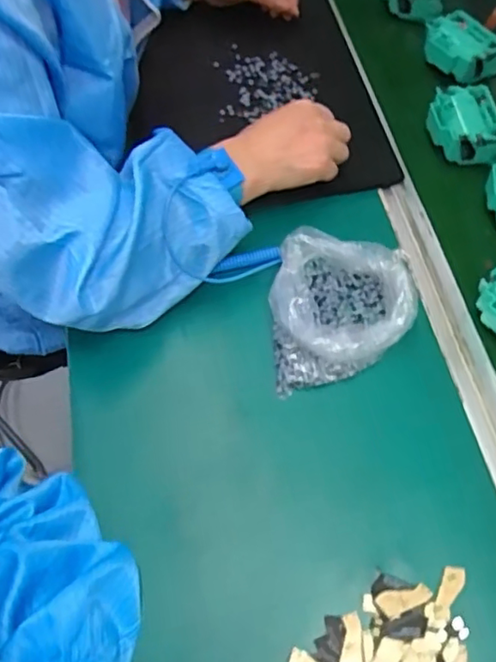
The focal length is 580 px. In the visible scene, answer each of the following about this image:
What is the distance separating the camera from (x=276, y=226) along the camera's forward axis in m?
0.550

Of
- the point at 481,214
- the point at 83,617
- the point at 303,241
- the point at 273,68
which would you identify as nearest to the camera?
the point at 83,617

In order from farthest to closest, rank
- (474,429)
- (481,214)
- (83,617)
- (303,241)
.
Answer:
(481,214), (303,241), (474,429), (83,617)

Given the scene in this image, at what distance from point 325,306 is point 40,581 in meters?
0.286

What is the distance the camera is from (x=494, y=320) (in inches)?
18.57

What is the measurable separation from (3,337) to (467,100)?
0.540m

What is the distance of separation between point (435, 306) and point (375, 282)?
55mm

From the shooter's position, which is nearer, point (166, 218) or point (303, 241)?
point (166, 218)

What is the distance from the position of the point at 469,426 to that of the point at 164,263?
269mm

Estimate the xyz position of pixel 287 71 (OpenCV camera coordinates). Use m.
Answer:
(0.044, -0.281, 0.627)

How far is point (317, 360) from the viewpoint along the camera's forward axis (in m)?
0.458

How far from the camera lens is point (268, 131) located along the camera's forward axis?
501mm

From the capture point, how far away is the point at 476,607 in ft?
1.261

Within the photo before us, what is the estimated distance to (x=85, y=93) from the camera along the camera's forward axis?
42.2cm

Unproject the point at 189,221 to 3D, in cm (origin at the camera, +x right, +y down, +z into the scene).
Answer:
(-4.5, -8.4, 44.7)

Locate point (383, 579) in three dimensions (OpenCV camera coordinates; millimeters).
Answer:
(91, 166, 392)

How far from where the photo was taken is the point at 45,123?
37.3cm

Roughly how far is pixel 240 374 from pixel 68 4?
0.289 m

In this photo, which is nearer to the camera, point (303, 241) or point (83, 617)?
point (83, 617)

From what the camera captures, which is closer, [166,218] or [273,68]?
[166,218]

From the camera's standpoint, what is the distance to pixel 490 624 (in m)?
0.380

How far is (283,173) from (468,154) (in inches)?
8.25

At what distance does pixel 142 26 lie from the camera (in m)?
0.560
